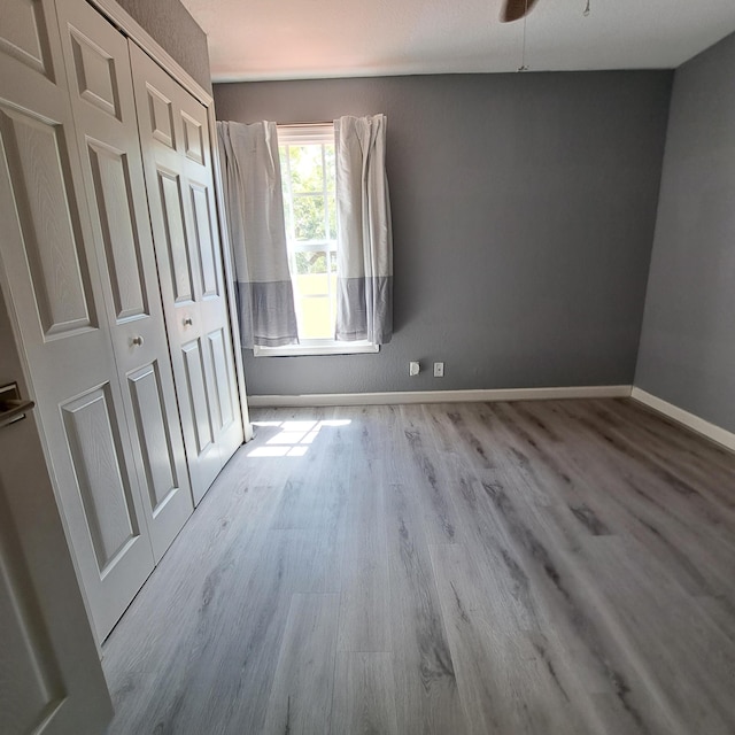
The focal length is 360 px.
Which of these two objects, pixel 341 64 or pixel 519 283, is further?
pixel 519 283

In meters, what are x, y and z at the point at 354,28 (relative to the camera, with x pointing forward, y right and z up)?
(2.05, -0.07, 1.91)

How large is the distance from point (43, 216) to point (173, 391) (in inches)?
33.7

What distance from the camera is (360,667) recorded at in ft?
3.73

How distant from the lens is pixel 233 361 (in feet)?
7.98

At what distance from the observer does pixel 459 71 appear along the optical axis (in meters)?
2.57

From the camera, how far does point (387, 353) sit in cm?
308

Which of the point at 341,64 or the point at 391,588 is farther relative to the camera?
the point at 341,64

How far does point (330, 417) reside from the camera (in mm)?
2955

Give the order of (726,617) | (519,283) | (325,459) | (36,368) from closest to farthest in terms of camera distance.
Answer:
(36,368) → (726,617) → (325,459) → (519,283)

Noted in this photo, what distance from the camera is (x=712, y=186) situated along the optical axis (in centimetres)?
238

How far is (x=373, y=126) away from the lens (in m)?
2.56

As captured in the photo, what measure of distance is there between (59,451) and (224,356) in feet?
4.18

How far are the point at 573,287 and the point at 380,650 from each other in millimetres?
2875

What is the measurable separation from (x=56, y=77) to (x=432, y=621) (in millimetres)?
2087

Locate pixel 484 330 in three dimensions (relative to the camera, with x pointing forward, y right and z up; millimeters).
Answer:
(3051, 977, 313)

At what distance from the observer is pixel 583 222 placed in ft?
9.32

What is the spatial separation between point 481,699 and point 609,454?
5.90 ft

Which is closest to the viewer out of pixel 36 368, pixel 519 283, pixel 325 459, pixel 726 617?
pixel 36 368

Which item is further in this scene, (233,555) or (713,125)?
(713,125)

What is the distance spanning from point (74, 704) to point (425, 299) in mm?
2772

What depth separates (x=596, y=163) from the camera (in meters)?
2.75

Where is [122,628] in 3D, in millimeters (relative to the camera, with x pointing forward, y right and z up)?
(1286, -866, -923)
